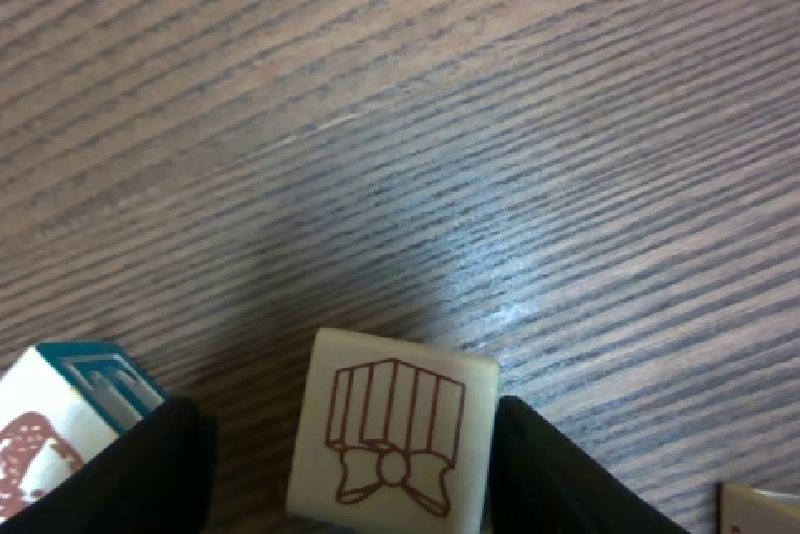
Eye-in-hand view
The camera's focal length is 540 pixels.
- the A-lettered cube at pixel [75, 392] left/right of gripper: Left
